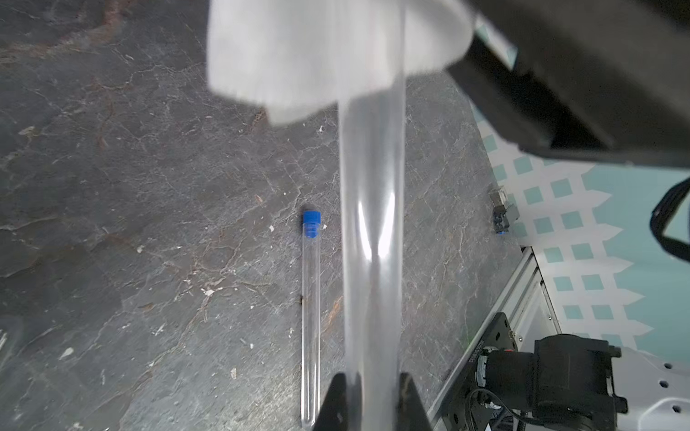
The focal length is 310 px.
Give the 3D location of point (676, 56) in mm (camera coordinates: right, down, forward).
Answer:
(56, -25, 48)

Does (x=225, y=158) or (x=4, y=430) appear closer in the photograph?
(x=4, y=430)

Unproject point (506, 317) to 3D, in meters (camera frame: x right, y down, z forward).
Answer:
(0.252, 0.149, 0.457)

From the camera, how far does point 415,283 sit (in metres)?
0.35

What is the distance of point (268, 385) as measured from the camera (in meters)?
0.23

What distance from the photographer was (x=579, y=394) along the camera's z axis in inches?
11.39

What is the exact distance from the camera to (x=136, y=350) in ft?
0.61

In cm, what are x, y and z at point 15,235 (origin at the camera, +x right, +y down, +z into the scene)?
(-16.5, 1.0, 16.8)

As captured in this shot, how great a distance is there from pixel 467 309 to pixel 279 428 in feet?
0.94

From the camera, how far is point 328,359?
262 mm

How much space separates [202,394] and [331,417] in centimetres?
16.4

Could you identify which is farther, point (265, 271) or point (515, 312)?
point (515, 312)

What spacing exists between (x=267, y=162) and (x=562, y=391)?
36.3 centimetres

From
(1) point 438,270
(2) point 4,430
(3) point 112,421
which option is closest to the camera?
(2) point 4,430

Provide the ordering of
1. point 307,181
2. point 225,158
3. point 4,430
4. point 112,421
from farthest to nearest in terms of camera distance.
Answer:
1. point 307,181
2. point 225,158
3. point 112,421
4. point 4,430

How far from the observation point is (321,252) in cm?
28.2

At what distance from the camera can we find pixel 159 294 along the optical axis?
0.20m

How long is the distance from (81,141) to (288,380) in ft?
0.65

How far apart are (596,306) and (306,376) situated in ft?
1.98

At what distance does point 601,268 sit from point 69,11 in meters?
0.75

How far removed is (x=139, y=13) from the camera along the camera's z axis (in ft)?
0.75

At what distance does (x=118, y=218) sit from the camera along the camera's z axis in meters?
0.20
